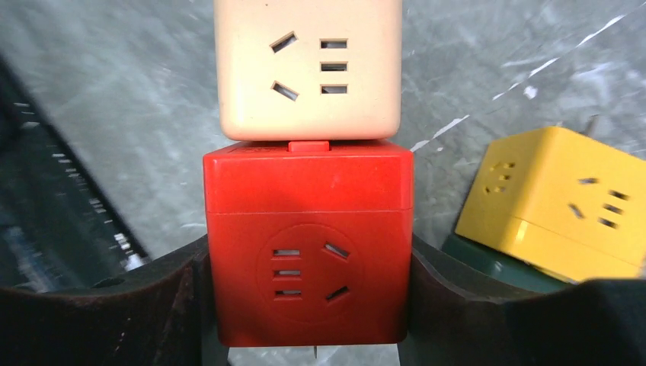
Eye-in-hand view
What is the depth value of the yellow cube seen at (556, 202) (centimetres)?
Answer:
13.8 centimetres
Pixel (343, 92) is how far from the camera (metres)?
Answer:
0.098 metres
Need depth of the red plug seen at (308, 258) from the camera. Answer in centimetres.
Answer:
9.3 centimetres
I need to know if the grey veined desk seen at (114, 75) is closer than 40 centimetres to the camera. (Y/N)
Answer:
Y
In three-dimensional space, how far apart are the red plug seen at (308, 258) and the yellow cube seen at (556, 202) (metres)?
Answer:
0.112 metres
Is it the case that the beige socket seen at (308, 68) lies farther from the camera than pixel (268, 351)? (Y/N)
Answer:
N
